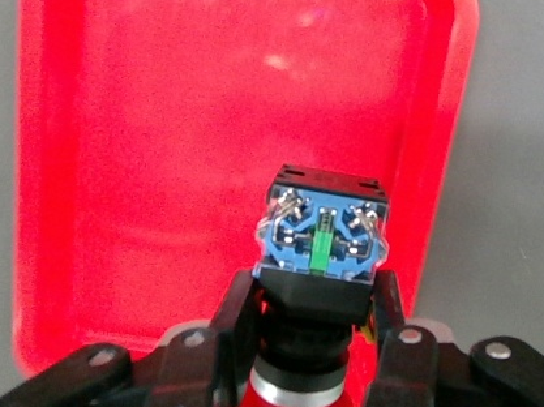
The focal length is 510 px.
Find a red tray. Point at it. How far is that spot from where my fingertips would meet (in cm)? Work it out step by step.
Where the fingertips would meet: pixel (316, 320), depth ≈ 16.4 cm
Red tray: pixel (204, 48), depth ≈ 32.2 cm
Forward = object depth − fingertip depth = 32.2 − 16.4 = 15.8 cm
Right of the fingertips ≈ -8.2 cm
Down from the fingertips ≈ -11.4 cm
Distance = √(forward² + right² + down²) = √(15.8² + (-8.2)² + (-11.4)²) = 21.1 cm
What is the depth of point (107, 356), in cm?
10.9
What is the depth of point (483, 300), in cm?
38.2
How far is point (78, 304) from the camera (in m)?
0.364
